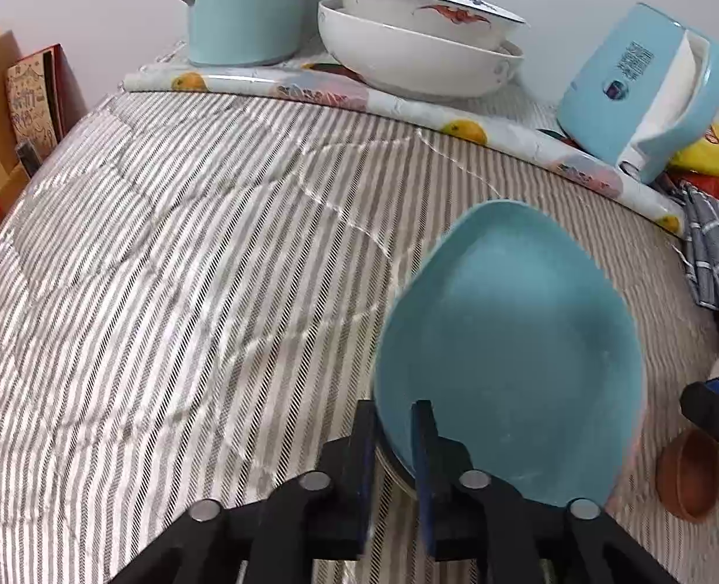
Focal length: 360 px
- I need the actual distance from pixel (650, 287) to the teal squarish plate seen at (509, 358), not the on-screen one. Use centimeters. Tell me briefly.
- About 20.9 cm apart.
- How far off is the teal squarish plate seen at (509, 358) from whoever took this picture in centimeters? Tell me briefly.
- 15.4 cm.
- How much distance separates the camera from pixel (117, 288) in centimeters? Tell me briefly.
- Looks like 17.4 cm.
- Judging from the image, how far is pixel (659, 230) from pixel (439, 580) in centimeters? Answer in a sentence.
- My estimate is 39.0 cm.
